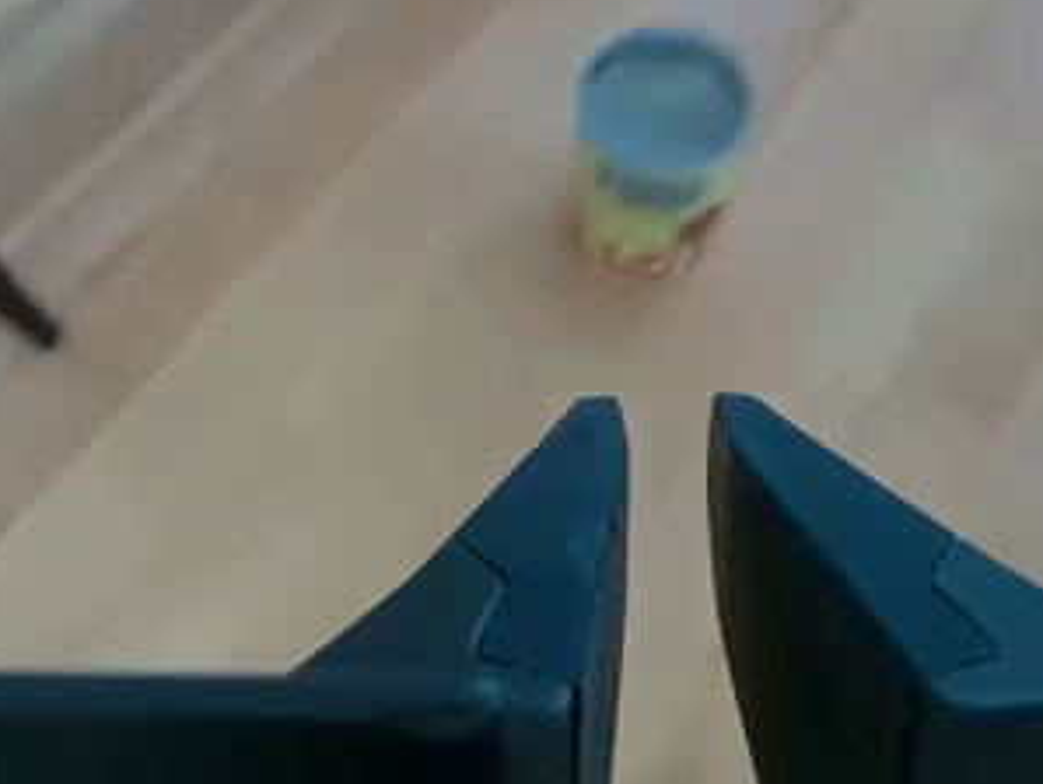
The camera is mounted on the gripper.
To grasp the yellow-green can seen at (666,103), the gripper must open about 0.058 m.
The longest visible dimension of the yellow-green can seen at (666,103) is 0.098 m.
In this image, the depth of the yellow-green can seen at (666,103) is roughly 0.412 m.
